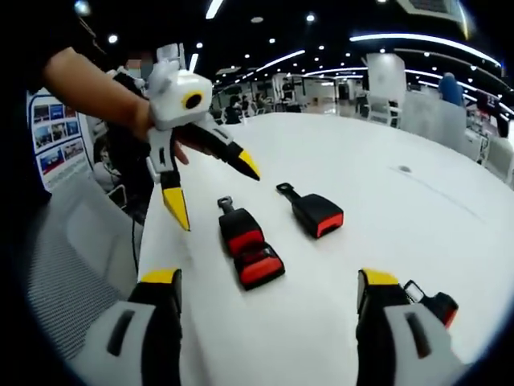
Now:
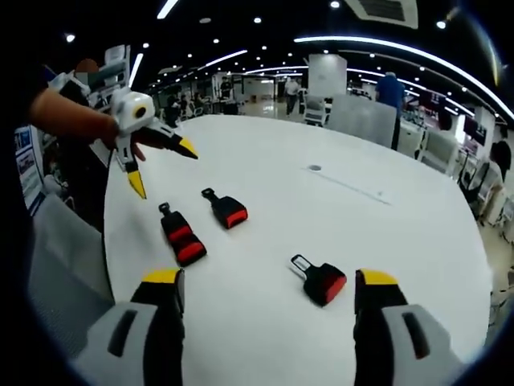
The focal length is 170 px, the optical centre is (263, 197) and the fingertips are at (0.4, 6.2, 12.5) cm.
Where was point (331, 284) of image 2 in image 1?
[447, 319]
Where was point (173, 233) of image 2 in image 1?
[235, 239]
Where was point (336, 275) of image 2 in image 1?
[451, 308]
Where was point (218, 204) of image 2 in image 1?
[301, 204]
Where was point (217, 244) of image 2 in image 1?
[300, 258]
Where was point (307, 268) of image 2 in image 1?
[422, 300]
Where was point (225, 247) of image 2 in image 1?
[312, 263]
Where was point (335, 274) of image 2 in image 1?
[450, 307]
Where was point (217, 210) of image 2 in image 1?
[301, 211]
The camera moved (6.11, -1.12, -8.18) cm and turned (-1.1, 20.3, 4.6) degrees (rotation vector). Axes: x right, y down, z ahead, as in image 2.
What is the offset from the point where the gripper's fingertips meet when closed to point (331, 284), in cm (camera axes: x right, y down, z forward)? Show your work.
Match in image 1: (447, 319)
Lens distortion: too large to triangulate
Depth by eye ≈ 18.5 cm
Right of the camera ≈ 8.7 cm
Down from the camera ≈ 11.1 cm
Offset = (right, down, depth) - fingertips = (8.7, 11.1, 18.5) - (0.4, 6.2, 12.5) = (8.3, 4.9, 6.0) cm
Would closing now pinch that exact spot? no
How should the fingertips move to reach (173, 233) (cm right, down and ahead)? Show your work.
Match in image 1: (235, 239)
Lens distortion: too large to triangulate
Depth by eye ≈ 26.2 cm
Right of the camera ≈ -15.6 cm
Down from the camera ≈ 6.3 cm
Offset = (right, down, depth) - fingertips = (-15.6, 6.3, 26.2) - (0.4, 6.2, 12.5) = (-16.0, 0.1, 13.7) cm
Would closing now pinch that exact spot? no
